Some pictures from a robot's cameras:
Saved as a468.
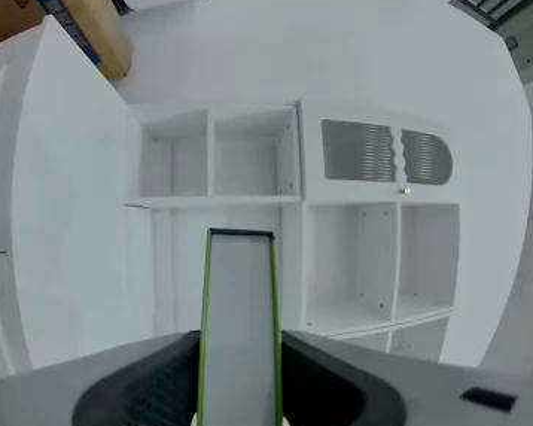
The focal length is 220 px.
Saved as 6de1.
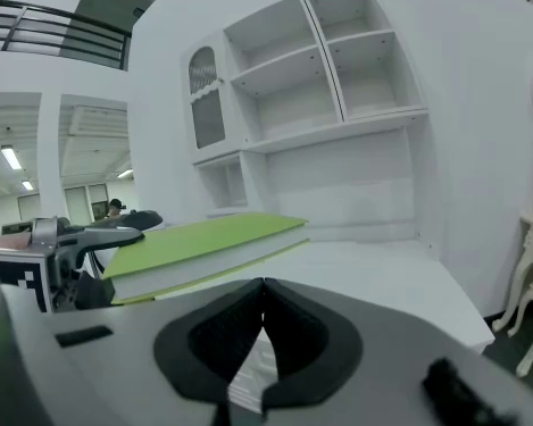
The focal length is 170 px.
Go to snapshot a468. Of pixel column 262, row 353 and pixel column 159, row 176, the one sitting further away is pixel column 159, row 176.
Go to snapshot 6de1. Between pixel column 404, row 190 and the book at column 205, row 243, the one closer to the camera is the book at column 205, row 243.
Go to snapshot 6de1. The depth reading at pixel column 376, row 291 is 443 millimeters.
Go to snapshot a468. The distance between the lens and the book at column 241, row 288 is 104 millimeters.
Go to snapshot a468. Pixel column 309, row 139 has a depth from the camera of 626 millimeters.
